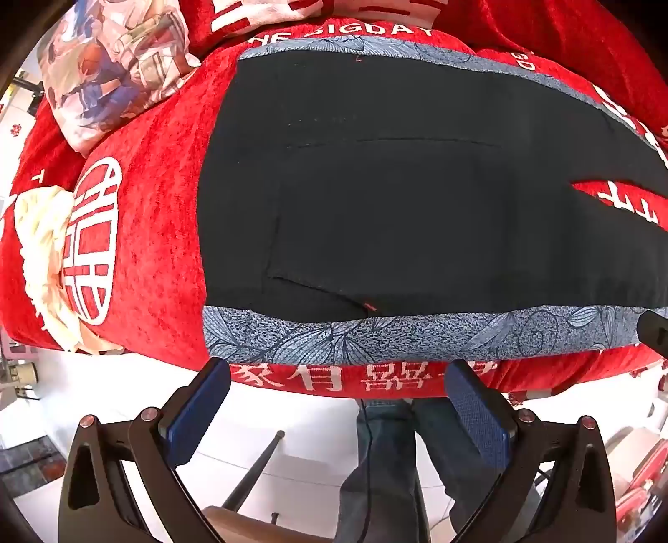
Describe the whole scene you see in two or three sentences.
A piece of black clothing with grey-blue patterned trim is spread over plush red fabric that carries white lettering and Chinese characters. A pillow-like item with a colourful picture print sits at the upper left, and a pale cream cloth lies at the left edge. Below, the two gripper jaws with blue pads are in front of a pale floor, where someone's legs in dark grey trousers can be seen.

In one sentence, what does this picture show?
A dark garment with patterned grey-blue edging is laid out on red fabric printed with white characters, with a gripper's two jaws reaching in from the bottom.

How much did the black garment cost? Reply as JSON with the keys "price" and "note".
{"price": null, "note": "The photo doesn't show what the garment cost, so I can't tell."}

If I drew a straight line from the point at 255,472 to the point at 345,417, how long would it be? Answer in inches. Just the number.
12.0

